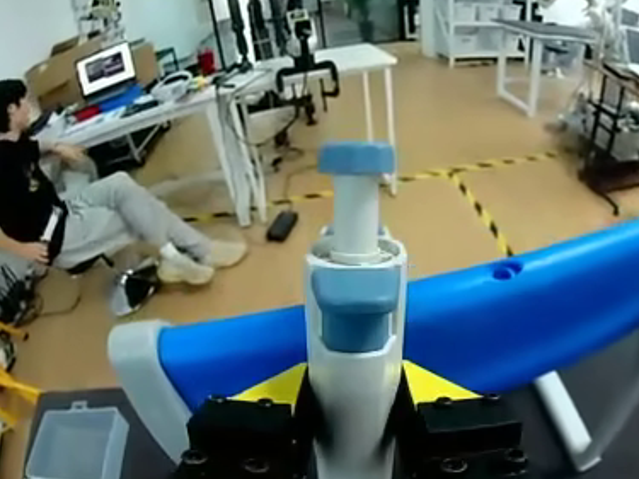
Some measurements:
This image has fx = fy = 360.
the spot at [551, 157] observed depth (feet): 6.6
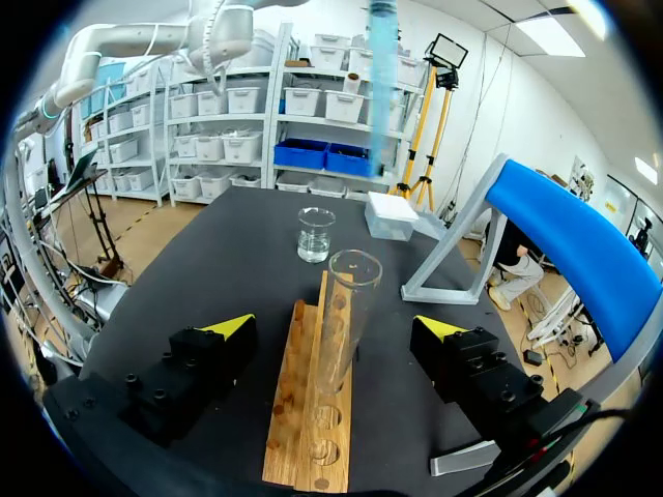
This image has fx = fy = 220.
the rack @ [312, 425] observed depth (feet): 0.4
